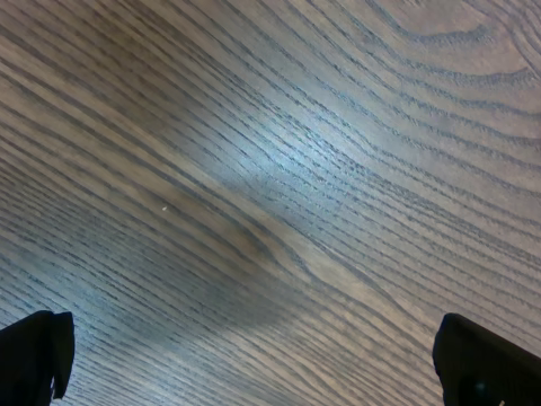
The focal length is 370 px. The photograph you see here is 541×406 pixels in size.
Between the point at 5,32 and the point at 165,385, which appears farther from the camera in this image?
the point at 165,385

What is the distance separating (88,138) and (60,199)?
1.09 inches

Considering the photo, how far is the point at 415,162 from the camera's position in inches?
6.83

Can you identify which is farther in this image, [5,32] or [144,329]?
[144,329]

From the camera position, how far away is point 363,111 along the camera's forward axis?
0.537ft

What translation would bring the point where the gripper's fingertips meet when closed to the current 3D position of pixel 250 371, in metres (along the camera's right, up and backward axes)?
(-0.001, -0.047, -0.080)

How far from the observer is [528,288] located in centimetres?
20.1

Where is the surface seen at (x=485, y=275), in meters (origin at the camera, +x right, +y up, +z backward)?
(0.108, -0.037, -0.193)

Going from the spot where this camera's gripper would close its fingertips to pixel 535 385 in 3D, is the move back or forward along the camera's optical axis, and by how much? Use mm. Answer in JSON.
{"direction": "back", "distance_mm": 29}

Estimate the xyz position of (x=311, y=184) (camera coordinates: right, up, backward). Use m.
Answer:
(0.018, 0.008, -0.164)

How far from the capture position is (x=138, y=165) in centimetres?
14.7

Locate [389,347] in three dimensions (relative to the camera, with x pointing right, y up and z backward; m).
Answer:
(0.059, -0.073, -0.189)

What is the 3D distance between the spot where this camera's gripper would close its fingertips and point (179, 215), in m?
0.072

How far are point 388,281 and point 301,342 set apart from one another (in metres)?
0.051

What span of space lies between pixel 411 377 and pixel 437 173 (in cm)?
10.6

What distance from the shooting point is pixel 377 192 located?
0.564ft

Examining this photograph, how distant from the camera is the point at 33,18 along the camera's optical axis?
0.129 metres

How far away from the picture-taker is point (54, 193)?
0.464ft

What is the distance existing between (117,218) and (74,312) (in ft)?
0.153

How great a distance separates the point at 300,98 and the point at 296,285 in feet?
0.275

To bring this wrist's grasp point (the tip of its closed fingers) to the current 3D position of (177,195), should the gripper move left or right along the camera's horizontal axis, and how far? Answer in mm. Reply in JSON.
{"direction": "left", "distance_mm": 30}

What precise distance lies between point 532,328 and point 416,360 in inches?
2.66

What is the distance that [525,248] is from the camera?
0.196 meters

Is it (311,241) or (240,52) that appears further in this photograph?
(311,241)

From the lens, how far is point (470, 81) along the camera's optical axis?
17.2cm
